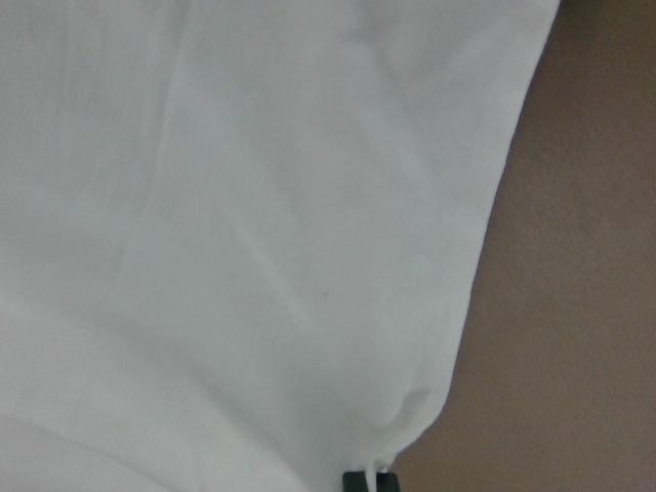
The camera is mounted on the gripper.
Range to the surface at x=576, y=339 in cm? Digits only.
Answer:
22.7
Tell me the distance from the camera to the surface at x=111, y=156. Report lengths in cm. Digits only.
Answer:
19.7
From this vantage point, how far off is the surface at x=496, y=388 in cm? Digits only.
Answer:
23.8
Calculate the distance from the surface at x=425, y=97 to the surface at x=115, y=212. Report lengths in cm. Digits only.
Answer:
14.1
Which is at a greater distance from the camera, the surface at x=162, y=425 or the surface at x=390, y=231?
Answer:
surface at x=162, y=425
